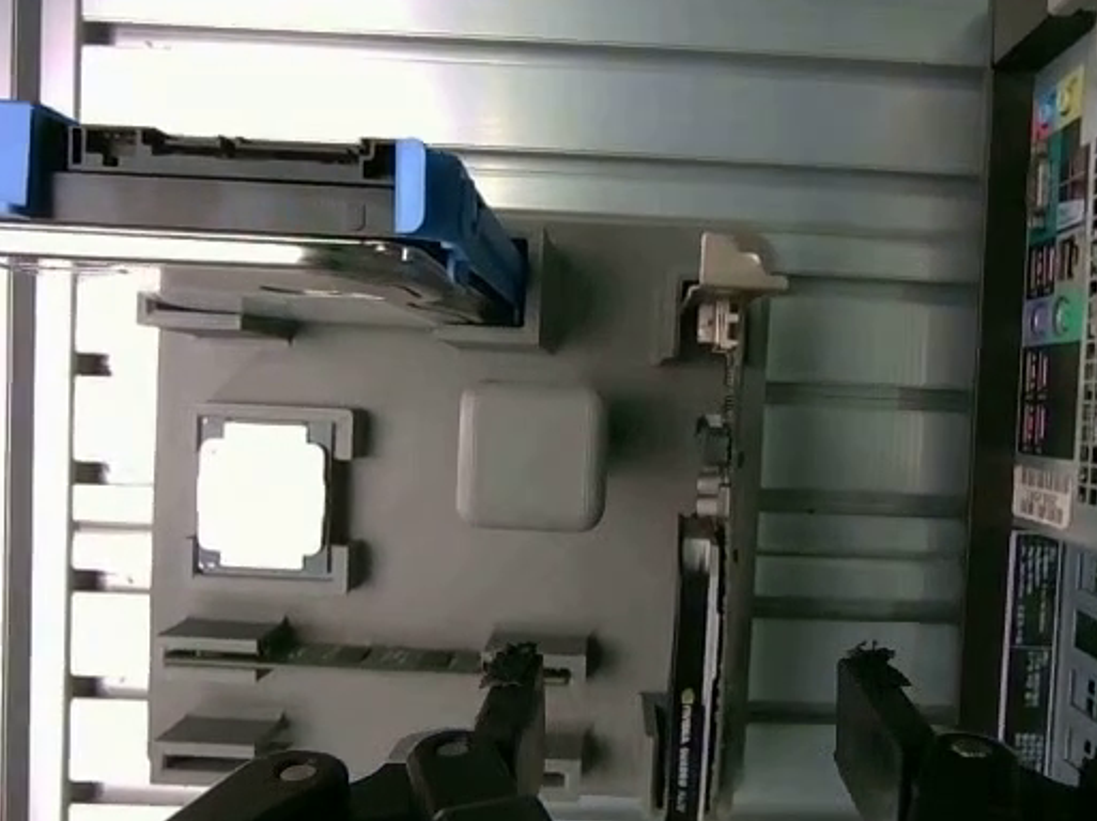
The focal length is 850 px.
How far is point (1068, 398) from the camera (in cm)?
26.1
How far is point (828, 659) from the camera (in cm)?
31.3
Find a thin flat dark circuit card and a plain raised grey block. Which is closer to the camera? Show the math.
Thin flat dark circuit card: at (691, 698), depth: about 23.2 cm
Plain raised grey block: at (529, 454), depth: about 16.4 cm
Depths: 16.4 < 23.2
Closer to the camera: plain raised grey block
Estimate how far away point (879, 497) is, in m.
0.310
